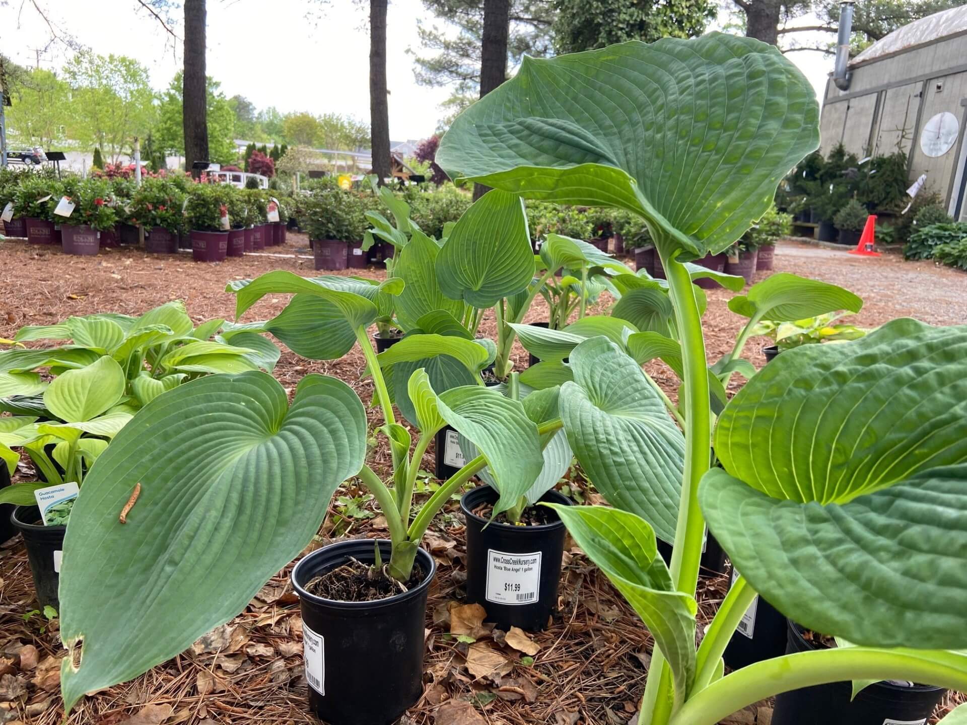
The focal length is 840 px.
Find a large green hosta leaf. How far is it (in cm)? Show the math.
Position in the image: (645, 134)
Opposite edges: (442, 140), (816, 132)
Size in pixels = sqrt((816 - 442)^2 + (140 - 132)^2) = 374 px
Actual size ≈ 27.9 cm
Depth = focal length * actual size / size in pixels = 840 * 27.9 / 374 = 62.7 cm
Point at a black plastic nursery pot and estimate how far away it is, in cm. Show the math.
Position in the image: (512, 563)
Opposite edges: (493, 489), (528, 630)
Size in pixels = sqrt((528 - 493)^2 + (630 - 489)^2) = 145 px
Actual size ≈ 17.0 cm
Depth = focal length * actual size / size in pixels = 840 * 17.0 / 145 = 98.5 cm
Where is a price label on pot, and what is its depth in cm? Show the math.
Position in the image: (314, 659)
Opposite edges: (303, 622), (320, 694)
Size in pixels = sqrt((320 - 303)^2 + (694 - 622)^2) = 74 px
Actual size ≈ 7.3 cm
Depth = focal length * actual size / size in pixels = 840 * 7.3 / 74 = 82.9 cm
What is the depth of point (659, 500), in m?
0.718
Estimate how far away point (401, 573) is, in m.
0.878
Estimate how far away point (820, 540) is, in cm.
46.6
